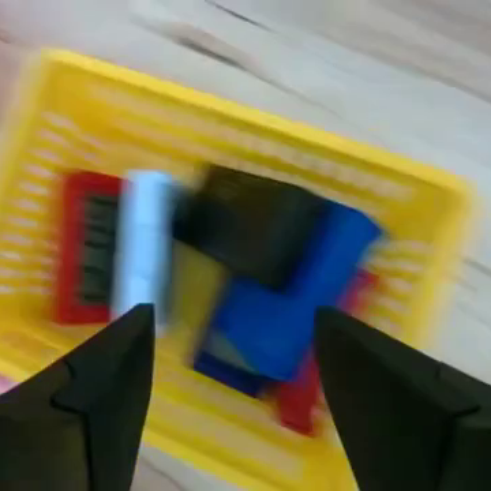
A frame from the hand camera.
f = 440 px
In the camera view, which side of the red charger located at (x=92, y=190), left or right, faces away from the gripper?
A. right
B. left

B. left

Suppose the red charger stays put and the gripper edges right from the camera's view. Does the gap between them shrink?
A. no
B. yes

A. no

